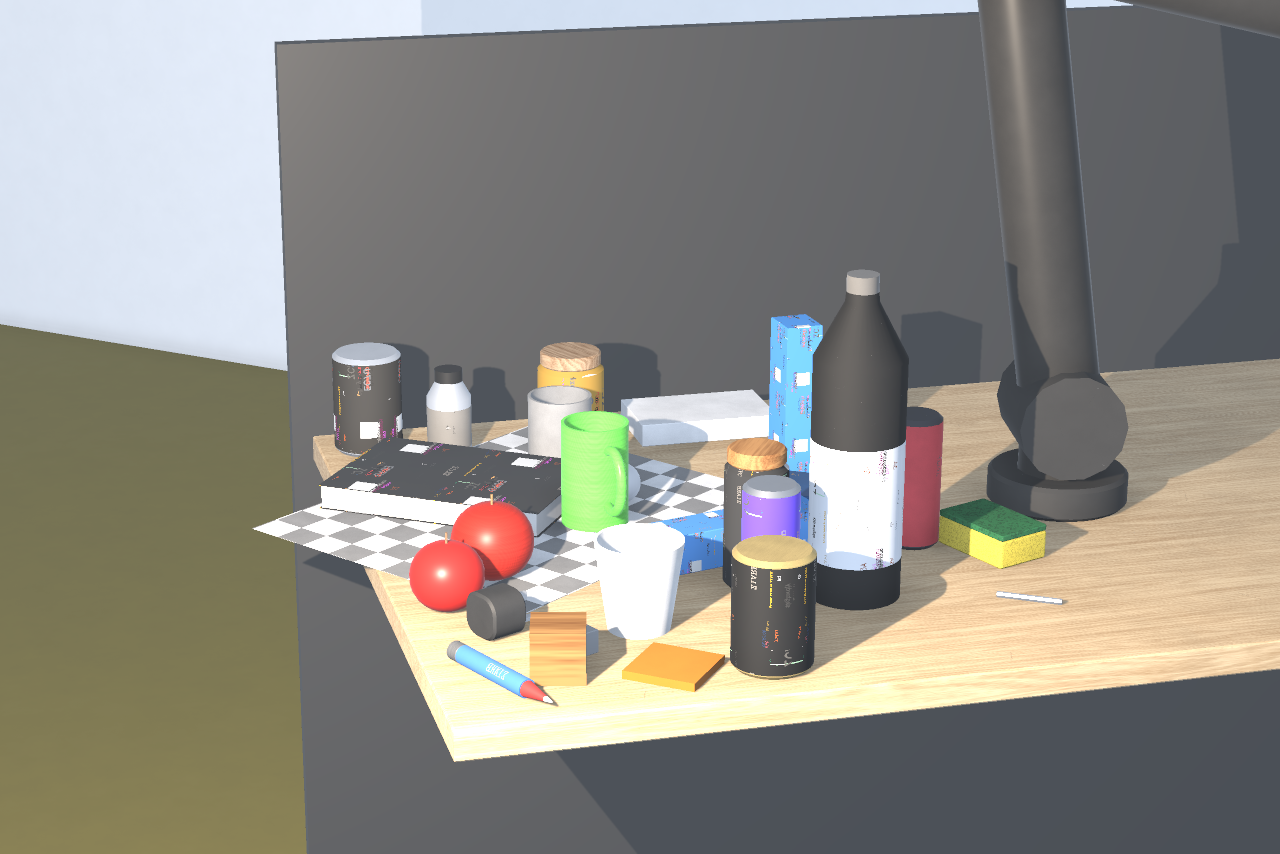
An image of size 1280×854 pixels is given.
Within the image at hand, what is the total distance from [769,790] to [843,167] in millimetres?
803

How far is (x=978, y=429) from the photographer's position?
2.935 m

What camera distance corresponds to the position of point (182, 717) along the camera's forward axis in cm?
404.0

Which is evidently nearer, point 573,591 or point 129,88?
point 573,591

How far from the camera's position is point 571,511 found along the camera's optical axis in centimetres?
262.4

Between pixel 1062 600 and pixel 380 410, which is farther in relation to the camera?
pixel 380 410

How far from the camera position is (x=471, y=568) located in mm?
2398

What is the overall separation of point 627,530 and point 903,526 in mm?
318

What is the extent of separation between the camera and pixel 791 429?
8.911 ft

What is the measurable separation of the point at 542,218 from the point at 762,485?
0.738m

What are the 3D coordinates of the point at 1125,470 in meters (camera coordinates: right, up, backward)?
(0.501, -0.045, -2.703)

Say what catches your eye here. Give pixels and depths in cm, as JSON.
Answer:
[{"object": "marker", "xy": [495, 671], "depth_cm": 226.1}, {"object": "can", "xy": [922, 478], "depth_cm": 255.2}]

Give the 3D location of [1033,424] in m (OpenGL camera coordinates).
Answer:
(0.395, 0.003, -2.629)

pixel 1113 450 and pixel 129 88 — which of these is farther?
pixel 129 88

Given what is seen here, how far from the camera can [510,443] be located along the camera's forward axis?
288.0 centimetres

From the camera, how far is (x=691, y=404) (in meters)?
2.936

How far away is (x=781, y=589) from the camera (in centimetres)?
225.1

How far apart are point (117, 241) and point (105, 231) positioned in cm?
3.7
